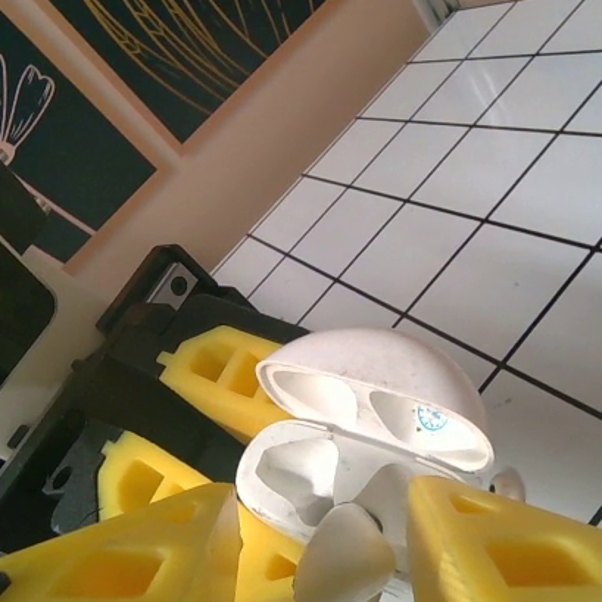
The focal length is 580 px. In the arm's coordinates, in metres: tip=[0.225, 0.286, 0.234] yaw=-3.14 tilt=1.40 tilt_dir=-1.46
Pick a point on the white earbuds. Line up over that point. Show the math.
White earbuds: at (346, 562)
Spot straight below the gripper: (344, 529)
Error right in the image ≈ -0.001 m
Error up in the image ≈ -0.005 m
Image right, in the arm's axes = (cos(yaw), sin(yaw)) = (cos(-3.14), sin(-3.14)) = (-1.000, -0.002)
Image up, in the arm's axes = (-sin(yaw), cos(yaw)) = (0.002, -1.000)
Move = error right · image right + error up · image up = -0.001 · (-1.000, -0.002) + (-0.005) · (0.002, -1.000) = (0.001, 0.005) m
Target = tip + move = (0.225, 0.286) + (0.001, 0.005) = (0.226, 0.291) m
Distance to move = √(0.001² + 0.005²) = 0.005 m
Lined up to begin with (within 0.02 m)? 0.005 < 0.02, so yes
